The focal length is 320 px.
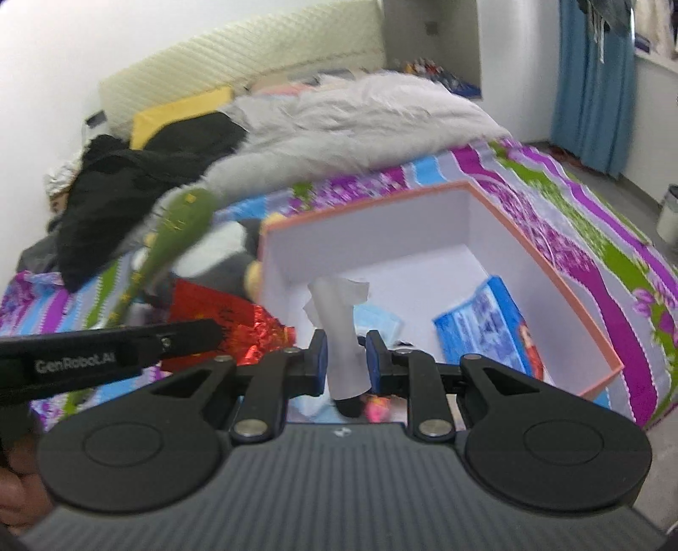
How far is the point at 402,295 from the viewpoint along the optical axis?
17.29 inches

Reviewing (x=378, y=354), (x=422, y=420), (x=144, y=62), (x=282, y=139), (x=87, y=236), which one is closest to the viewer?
(x=422, y=420)

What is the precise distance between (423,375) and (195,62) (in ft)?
6.635

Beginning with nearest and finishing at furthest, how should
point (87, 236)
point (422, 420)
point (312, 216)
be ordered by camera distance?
point (422, 420), point (312, 216), point (87, 236)

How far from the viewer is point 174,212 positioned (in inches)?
17.20

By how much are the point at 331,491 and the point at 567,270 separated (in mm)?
498

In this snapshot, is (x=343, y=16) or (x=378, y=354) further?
(x=343, y=16)

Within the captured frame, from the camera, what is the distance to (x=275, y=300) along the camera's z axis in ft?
1.284

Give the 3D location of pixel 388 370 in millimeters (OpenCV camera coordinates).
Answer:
(16, 37, 105)

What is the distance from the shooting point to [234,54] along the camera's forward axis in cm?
146.0

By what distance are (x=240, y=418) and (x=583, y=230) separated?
0.630 meters

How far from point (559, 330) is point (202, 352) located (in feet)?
1.048

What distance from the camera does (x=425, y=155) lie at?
704mm

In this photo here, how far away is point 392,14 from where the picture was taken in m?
1.486

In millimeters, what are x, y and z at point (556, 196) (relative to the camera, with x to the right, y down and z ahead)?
(450, -144, 546)

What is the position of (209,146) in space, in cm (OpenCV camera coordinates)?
(-40.4, -35.7, 84.1)

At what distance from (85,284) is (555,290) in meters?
0.900

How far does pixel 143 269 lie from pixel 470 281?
499 mm

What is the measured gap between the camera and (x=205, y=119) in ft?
2.960

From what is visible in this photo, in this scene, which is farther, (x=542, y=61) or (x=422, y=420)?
(x=542, y=61)

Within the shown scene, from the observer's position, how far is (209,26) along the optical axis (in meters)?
1.361

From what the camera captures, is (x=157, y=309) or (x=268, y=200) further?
(x=268, y=200)

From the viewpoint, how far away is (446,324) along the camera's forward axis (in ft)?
1.155
